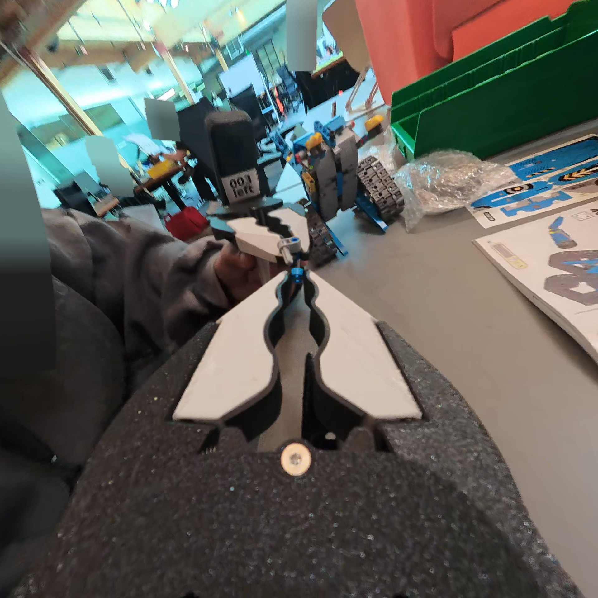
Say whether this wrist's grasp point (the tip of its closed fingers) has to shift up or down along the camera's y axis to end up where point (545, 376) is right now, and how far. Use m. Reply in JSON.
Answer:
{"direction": "down", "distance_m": 0.069}

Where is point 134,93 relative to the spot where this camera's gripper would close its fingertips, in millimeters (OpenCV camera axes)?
(-3252, -4037, 4805)

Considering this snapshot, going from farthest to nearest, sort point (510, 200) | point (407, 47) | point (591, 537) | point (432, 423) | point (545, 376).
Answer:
point (407, 47), point (510, 200), point (545, 376), point (591, 537), point (432, 423)

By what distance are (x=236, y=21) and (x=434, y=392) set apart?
6.87 m

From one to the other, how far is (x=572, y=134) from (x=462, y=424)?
0.50m

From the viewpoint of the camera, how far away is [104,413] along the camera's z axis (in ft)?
1.11

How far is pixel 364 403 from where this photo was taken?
0.07 m

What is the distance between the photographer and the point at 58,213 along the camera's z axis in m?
0.37

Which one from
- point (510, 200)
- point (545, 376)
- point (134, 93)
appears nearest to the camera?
point (545, 376)

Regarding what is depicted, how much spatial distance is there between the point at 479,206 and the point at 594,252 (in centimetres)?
13.6

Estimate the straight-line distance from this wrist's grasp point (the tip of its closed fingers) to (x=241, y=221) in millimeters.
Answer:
108

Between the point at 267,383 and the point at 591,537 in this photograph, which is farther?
the point at 591,537

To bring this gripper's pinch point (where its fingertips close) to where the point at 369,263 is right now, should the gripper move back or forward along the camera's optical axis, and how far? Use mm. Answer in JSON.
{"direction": "forward", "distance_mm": 181}

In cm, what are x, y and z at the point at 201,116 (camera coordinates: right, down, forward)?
(-46.1, -86.7, 119.3)

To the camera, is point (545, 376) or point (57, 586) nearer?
point (57, 586)

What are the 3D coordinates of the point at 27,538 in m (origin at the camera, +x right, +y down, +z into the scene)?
(-0.262, 0.231, 0.243)

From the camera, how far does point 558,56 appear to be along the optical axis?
0.29 meters

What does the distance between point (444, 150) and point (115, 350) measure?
1.882ft

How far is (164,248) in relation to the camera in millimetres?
397

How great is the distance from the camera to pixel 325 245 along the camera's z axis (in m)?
0.35

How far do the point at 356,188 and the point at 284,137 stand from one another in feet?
4.39

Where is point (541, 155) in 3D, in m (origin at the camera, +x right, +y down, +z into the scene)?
(0.325, -0.193, 0.336)

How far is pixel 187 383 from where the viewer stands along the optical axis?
0.235 ft

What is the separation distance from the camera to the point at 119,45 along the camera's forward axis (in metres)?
4.68

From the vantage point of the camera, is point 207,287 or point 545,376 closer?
point 545,376

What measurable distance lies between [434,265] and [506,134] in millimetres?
259

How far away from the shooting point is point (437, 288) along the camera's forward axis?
0.26 metres
